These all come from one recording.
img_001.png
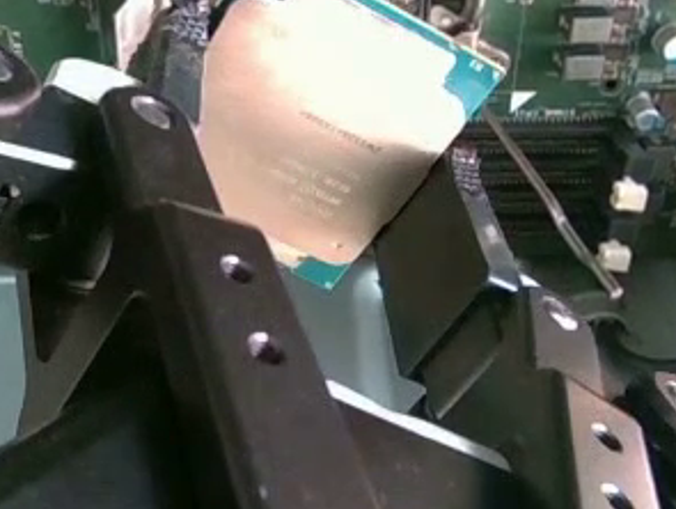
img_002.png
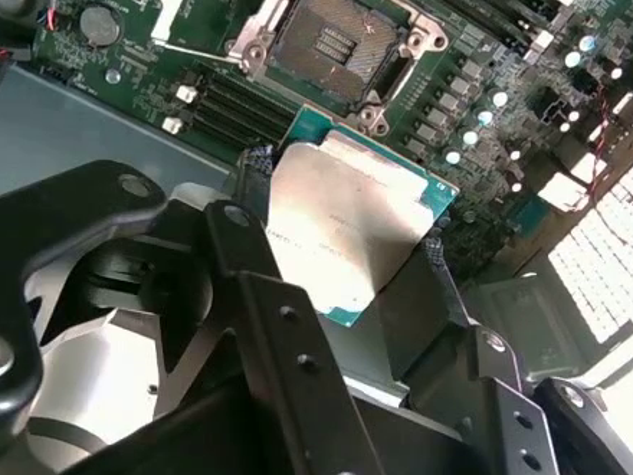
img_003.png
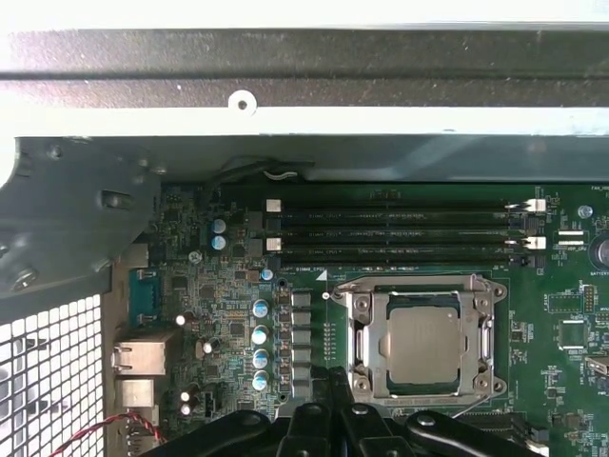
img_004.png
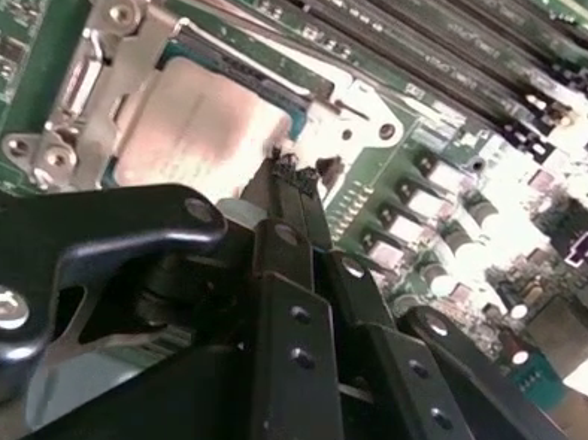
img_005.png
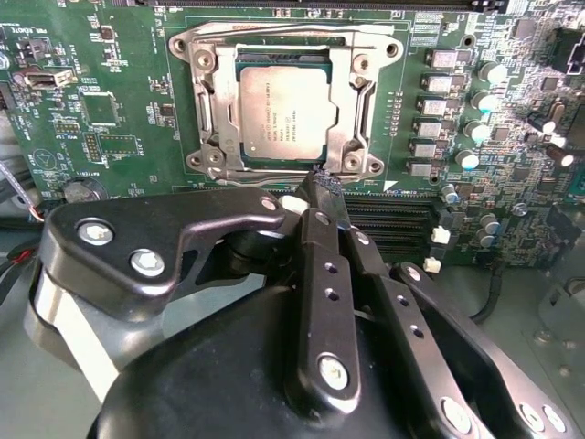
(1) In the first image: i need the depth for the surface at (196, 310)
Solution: About 7.8 centimeters.
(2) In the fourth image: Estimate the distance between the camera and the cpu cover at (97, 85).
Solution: About 15.7 centimeters.
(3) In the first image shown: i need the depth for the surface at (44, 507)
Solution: About 6.2 centimeters.
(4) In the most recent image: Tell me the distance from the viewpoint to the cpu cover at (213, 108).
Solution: About 16.9 centimeters.
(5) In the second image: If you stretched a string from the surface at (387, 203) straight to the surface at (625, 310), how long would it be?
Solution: About 18.4 centimeters.
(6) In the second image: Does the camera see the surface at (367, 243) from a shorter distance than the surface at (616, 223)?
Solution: Yes.
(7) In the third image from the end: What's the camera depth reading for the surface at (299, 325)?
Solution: About 21.2 centimeters.
